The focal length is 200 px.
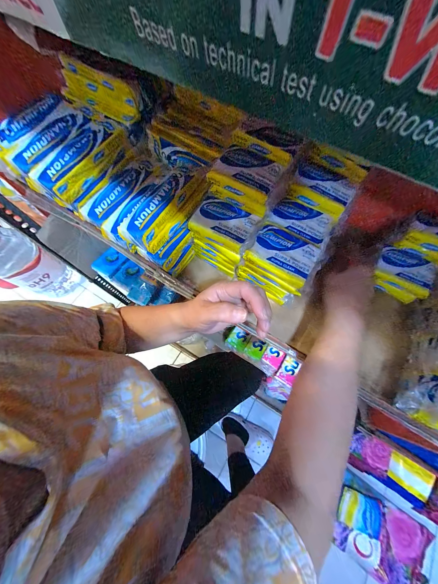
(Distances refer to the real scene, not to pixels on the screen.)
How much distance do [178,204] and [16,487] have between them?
1.010 ft

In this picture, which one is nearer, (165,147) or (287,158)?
(287,158)

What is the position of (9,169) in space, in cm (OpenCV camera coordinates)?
(-31.6, -18.6, 29.8)

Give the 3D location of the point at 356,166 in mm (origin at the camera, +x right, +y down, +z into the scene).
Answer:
(188, -173, 267)

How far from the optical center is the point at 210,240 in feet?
0.94

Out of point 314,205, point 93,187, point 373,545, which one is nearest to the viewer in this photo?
point 314,205

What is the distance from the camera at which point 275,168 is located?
25.6 centimetres

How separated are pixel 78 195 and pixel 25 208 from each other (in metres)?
0.20

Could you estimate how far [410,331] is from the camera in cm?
30.6

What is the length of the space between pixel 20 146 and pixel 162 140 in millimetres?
201

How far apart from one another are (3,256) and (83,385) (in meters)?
0.86

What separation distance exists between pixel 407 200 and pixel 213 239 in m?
0.30

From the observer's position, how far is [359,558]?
0.70 meters

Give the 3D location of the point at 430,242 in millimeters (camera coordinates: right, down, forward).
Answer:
(314, -74, 290)

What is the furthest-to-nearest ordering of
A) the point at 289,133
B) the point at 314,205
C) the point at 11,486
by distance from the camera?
the point at 314,205, the point at 289,133, the point at 11,486

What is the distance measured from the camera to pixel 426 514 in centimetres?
64.5

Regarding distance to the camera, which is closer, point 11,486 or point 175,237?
point 11,486

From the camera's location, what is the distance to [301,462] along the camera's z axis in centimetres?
20.6

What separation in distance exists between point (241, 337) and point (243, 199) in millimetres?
366

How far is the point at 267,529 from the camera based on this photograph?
15.9cm

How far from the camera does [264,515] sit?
166 mm

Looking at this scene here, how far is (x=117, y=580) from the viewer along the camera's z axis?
0.452ft

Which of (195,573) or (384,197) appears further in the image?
(384,197)
